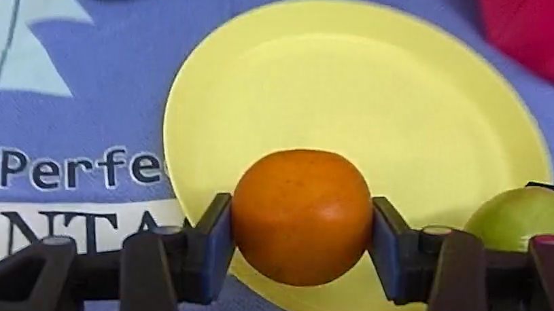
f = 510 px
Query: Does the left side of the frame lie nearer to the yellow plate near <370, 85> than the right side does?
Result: no
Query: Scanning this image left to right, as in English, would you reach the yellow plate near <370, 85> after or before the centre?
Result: after
